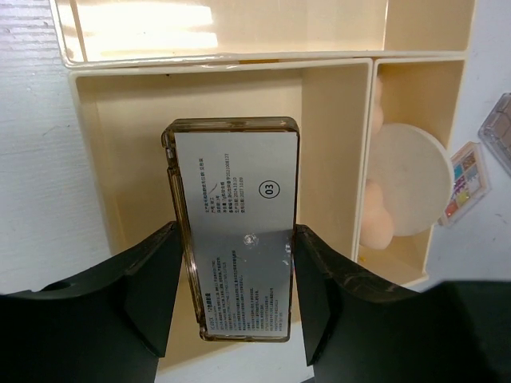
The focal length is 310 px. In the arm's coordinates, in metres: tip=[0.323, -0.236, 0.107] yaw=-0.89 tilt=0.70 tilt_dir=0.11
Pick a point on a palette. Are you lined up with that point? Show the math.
Palette: at (471, 181)
Going straight down, the gripper lands at: (238, 229)
Offset right in the image ≈ 0.308 m
Offset up in the image ≈ -0.028 m (measured parallel to the ground, though from here the point appears above the landing spot)
Image right, in the arm's axes = (cos(yaw), sin(yaw)) = (cos(-0.89), sin(-0.89)) = (0.629, -0.777)
Image up, in the arm's axes = (-sin(yaw), cos(yaw)) = (0.777, 0.629)
Move = offset right * image right + offset up * image up = 0.308 * (0.629, -0.777) + (-0.028) * (0.777, 0.629) = (0.172, -0.257) m
Goal = tip + move = (0.323, -0.236) + (0.172, -0.257) = (0.495, -0.493) m
Length of the move = sqrt(0.172^2 + (-0.257)^2) = 0.309 m
Lined up (within 0.02 m)? 0.309 >= 0.02, so no
